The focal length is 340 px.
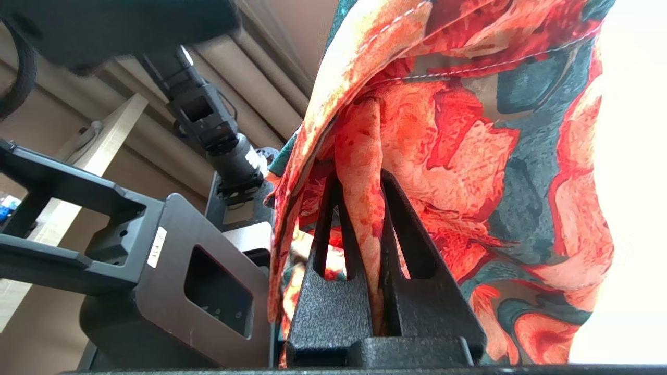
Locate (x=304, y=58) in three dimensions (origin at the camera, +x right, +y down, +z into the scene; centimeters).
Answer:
(-12.2, -54.6, 138.8)

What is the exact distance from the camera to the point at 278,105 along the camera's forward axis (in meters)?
1.43

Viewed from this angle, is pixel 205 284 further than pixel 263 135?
No

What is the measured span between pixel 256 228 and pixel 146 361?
0.29 meters

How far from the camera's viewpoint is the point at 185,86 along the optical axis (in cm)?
53.6

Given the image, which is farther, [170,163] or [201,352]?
[170,163]

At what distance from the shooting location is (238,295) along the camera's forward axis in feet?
1.49

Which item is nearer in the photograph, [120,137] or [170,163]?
[120,137]

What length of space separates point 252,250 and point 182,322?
0.25 metres

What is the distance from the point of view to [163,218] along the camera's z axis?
1.088 ft

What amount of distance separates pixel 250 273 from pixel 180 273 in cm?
15.0

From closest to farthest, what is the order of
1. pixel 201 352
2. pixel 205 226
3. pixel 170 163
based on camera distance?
1. pixel 201 352
2. pixel 205 226
3. pixel 170 163

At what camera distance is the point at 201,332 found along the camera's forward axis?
1.122ft

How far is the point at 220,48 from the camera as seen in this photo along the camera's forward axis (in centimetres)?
121.8

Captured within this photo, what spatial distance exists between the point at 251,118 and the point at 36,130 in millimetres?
824

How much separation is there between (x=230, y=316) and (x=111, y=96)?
140.6 centimetres

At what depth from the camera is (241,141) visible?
2.117ft

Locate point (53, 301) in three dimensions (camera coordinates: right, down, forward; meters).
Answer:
(-1.005, 0.400, 1.196)

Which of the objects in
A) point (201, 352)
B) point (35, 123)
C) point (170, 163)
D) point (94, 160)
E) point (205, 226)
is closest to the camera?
point (201, 352)

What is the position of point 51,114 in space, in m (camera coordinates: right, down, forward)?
(-1.149, -0.309, 1.356)

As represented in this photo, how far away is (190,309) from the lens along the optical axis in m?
0.34

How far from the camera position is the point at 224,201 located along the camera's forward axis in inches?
27.37

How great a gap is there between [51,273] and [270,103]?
1.22 metres
